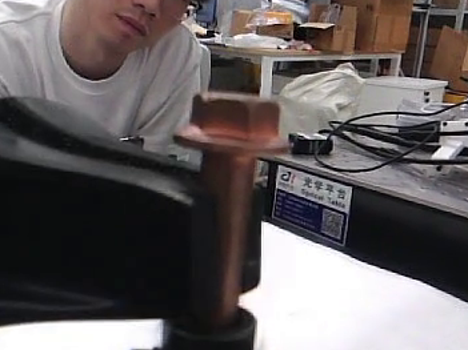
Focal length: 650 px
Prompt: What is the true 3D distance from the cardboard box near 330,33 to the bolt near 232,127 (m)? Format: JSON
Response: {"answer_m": 2.78}

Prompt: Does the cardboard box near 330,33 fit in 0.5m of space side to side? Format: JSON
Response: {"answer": true}

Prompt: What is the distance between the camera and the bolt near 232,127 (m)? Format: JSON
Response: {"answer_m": 0.10}

